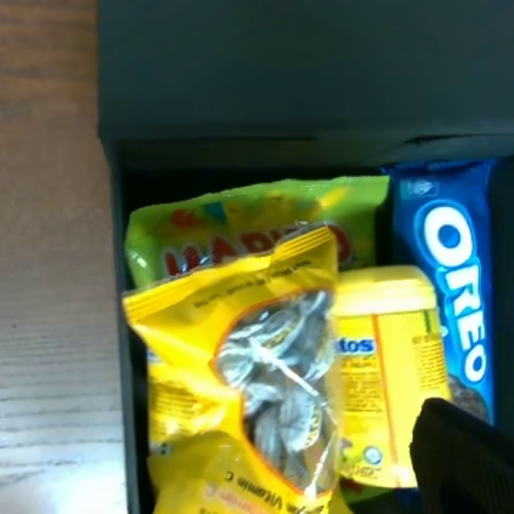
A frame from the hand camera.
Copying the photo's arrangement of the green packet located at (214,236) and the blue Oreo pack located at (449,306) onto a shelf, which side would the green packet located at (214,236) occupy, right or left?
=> left
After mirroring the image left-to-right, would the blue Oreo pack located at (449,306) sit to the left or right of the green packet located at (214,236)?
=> left
